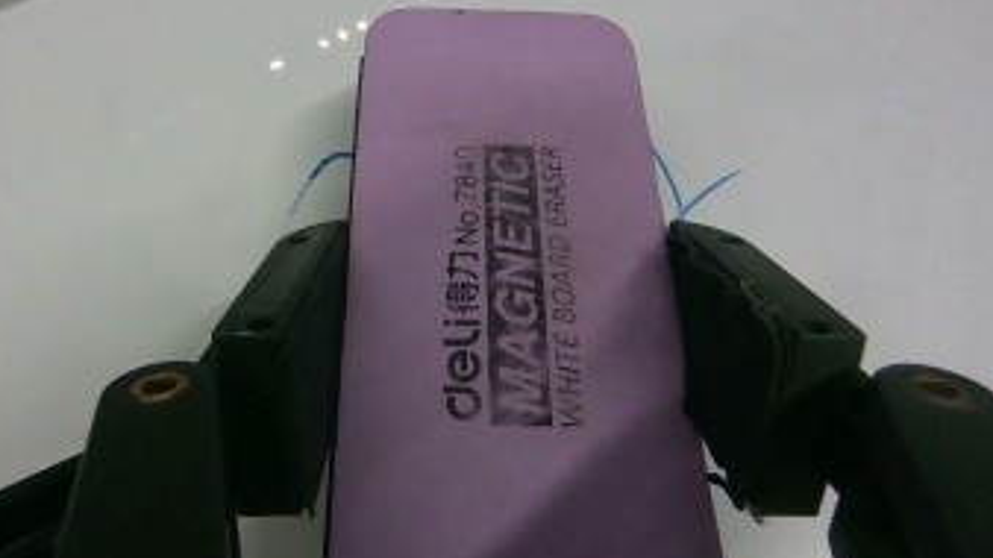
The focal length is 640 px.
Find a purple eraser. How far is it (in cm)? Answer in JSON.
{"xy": [521, 491], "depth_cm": 7.7}
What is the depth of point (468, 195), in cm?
9.4
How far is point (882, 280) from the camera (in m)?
0.133
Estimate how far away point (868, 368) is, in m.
0.124
